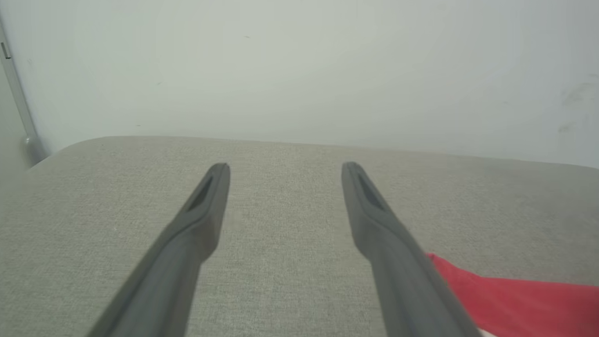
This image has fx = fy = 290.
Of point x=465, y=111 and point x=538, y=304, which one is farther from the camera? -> point x=465, y=111
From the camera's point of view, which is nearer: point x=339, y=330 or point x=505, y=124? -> point x=339, y=330
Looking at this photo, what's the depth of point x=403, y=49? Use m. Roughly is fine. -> 0.64 m
